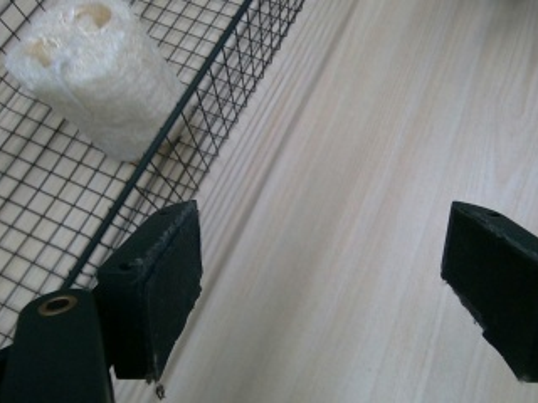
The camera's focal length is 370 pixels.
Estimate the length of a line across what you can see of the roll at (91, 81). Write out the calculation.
Physical span: about 5.8 cm
Edges: (63, 116), (140, 22)
Span in the image = sqrt((140 - 63)^2 + (116 - 22)^2) = 122 px
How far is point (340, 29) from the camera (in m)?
0.270
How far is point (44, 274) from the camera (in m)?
0.209
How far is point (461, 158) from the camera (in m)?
0.239
